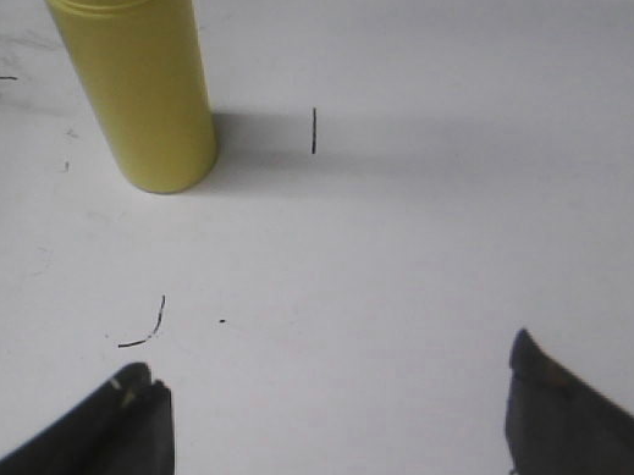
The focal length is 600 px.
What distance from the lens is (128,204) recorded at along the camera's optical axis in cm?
37.1

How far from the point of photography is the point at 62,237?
14.10 inches

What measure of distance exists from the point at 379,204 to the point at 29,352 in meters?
0.217

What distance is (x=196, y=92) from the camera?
1.053 feet

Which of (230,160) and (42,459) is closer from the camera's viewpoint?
(42,459)

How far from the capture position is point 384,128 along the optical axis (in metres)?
0.411

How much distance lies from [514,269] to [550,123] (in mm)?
120

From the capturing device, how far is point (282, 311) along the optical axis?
1.131 feet

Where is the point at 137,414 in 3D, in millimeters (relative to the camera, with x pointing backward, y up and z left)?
(-99, -29, 29)

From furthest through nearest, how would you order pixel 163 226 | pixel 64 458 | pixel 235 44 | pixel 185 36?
1. pixel 235 44
2. pixel 163 226
3. pixel 185 36
4. pixel 64 458

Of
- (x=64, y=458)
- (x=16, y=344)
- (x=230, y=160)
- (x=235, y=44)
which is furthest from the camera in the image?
(x=235, y=44)

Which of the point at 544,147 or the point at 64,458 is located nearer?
the point at 64,458

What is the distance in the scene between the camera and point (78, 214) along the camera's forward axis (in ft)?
1.201

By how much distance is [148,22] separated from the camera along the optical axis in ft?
0.864

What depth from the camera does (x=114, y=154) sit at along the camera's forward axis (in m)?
0.355

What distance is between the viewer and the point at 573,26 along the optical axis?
46.6 cm

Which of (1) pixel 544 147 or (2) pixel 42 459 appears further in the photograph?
(1) pixel 544 147

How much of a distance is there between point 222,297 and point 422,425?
0.131m

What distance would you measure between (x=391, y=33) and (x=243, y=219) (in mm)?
192

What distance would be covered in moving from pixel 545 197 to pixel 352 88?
151 mm

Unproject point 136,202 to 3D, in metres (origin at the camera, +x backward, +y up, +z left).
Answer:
(-0.373, 0.022, 0.111)

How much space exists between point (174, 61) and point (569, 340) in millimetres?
262

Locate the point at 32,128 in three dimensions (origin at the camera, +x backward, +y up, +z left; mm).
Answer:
(-393, 70, 183)
